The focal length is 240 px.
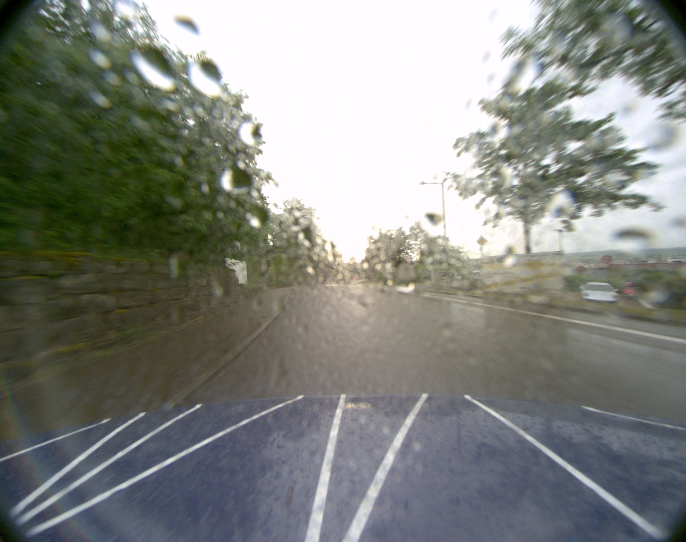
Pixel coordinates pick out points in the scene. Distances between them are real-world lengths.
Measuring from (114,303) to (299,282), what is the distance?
161 feet

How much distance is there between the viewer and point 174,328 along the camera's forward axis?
23.5 ft

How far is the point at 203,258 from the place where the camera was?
1125 centimetres

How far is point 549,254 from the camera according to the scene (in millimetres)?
9547

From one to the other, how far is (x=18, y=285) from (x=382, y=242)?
6770 cm

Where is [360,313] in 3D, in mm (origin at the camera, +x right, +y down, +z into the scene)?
(617, 1551, 9338)

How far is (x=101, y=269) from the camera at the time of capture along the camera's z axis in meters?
5.46

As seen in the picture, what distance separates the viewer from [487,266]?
475 inches

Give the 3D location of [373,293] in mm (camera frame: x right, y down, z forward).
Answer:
(2145, 1475, 17701)

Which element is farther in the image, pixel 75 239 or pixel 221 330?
pixel 221 330

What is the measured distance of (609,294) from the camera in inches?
673

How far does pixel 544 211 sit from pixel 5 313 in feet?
50.5

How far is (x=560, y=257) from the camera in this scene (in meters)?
9.23

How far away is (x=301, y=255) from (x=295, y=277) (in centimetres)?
1815

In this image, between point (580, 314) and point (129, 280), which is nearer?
point (129, 280)

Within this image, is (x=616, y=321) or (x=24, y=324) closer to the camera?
(x=24, y=324)

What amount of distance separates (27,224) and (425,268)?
30.5m

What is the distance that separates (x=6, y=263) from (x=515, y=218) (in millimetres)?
17519

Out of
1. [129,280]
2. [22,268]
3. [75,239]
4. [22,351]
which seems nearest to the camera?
[22,351]

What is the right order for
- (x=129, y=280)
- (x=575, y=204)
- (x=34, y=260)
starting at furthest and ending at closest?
(x=575, y=204) > (x=129, y=280) > (x=34, y=260)

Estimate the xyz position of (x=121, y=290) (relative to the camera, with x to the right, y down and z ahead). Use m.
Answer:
(-5.42, 0.42, 5.85)

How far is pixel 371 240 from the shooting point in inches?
2963

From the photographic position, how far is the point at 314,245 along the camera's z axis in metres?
75.3
